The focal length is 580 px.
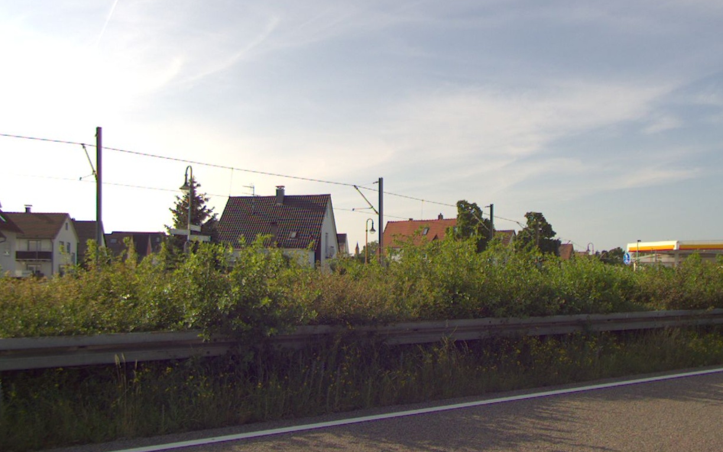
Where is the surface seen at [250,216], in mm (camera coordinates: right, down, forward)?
(-9872, -799, 51300)

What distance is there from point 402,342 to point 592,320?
371 cm

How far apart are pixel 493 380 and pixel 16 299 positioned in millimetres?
5688

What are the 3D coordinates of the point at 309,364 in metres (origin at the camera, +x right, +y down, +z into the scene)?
(-0.59, 1.48, 6.40)

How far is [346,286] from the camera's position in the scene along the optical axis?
818 cm

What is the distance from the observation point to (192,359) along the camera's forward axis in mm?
5731

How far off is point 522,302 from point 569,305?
917mm

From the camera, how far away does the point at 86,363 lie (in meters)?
5.40

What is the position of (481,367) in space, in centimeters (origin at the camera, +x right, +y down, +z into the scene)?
(156, 177, 760)

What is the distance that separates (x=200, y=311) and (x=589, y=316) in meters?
6.42

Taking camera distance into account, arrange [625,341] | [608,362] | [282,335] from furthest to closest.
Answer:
[625,341]
[608,362]
[282,335]

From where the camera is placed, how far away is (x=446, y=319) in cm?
767

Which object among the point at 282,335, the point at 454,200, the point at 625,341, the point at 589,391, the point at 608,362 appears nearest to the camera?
the point at 282,335

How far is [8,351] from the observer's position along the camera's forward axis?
4967mm

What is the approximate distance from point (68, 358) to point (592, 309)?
25.1 ft

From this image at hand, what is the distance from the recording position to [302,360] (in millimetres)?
6500

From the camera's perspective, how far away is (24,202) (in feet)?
233

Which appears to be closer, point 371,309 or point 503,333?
point 371,309

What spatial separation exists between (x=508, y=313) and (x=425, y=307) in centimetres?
140

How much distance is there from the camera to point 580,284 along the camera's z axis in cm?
1000

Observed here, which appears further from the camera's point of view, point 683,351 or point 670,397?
point 683,351

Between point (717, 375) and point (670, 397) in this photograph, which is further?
point (717, 375)

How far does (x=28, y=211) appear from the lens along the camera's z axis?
70.1 metres
